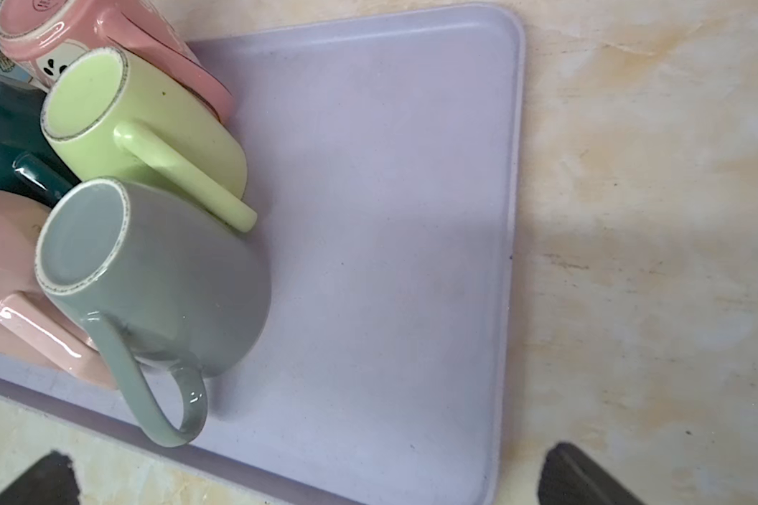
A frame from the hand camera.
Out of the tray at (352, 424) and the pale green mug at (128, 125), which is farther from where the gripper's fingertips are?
The pale green mug
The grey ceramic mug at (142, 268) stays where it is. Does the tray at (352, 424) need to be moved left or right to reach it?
Left
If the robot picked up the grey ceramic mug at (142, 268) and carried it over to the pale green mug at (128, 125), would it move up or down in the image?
Up
